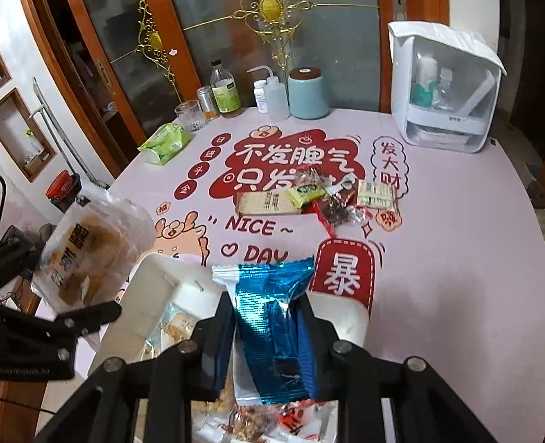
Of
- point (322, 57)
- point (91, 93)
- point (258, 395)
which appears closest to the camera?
point (258, 395)

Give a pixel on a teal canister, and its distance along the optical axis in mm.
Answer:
[306, 92], 597 mm

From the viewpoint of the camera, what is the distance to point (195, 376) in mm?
66

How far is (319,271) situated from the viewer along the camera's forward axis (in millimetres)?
373

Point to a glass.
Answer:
(188,116)

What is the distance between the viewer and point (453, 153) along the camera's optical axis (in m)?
0.496

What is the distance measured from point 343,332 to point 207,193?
1.286 feet

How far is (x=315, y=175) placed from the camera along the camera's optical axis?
47.8 centimetres

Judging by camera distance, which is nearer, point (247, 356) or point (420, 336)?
point (247, 356)

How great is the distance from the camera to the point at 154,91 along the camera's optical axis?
0.880 metres

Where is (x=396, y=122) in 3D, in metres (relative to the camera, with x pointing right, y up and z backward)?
(0.322, 0.259, -0.553)

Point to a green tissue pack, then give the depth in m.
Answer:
(164, 142), 0.653 m

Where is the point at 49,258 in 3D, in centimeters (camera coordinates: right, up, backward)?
(-17.6, -2.7, -13.7)

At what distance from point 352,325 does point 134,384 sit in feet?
0.911

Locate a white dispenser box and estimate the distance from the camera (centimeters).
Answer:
(443, 90), 40.4 centimeters

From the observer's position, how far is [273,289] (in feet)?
0.357

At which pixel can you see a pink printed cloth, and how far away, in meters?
(447,263), 0.335 meters

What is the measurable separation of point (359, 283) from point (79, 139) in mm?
1669

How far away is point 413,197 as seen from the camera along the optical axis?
0.431 metres

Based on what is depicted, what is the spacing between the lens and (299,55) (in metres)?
0.627

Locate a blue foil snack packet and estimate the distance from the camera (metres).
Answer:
[275,320], 0.104 metres

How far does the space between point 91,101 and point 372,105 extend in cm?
138.8

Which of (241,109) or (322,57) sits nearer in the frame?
(322,57)
